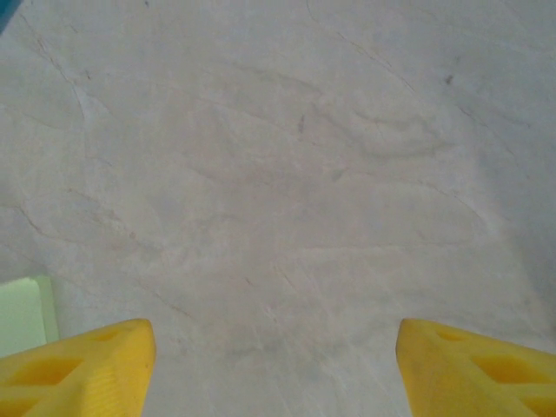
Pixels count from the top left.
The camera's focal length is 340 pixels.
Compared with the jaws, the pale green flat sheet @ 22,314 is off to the left.
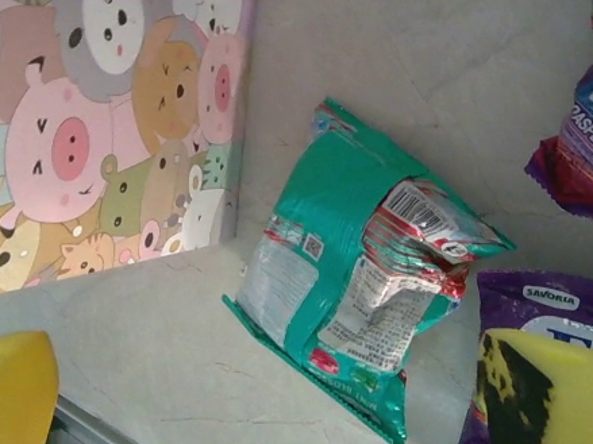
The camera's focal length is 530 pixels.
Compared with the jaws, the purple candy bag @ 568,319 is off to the right.
